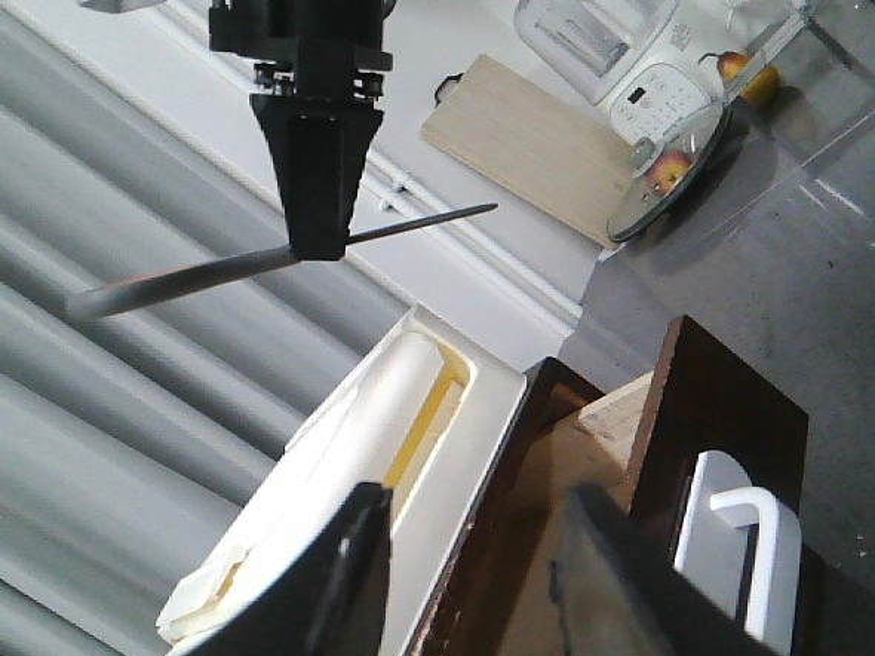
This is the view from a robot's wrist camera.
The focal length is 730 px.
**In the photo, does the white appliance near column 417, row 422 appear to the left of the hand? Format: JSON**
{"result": true}

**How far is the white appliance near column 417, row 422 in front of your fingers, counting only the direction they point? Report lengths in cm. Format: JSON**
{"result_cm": 21.0}

